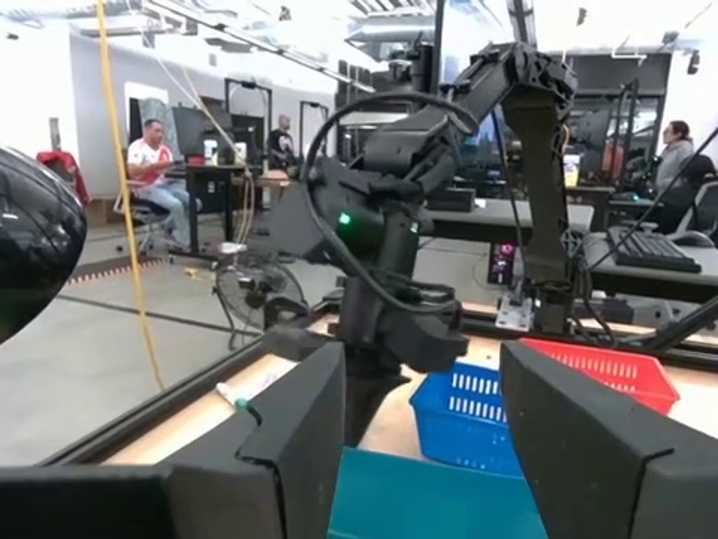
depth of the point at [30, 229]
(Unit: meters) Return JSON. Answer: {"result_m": 0.234}
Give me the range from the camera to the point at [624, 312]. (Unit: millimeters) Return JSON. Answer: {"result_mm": 927}
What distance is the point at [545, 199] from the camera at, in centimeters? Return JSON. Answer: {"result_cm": 63.4}
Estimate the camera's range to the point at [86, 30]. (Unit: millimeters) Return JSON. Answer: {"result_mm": 4482}
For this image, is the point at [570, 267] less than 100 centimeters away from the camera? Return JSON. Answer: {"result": true}
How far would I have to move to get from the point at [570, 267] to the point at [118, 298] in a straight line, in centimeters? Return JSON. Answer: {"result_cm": 334.2}
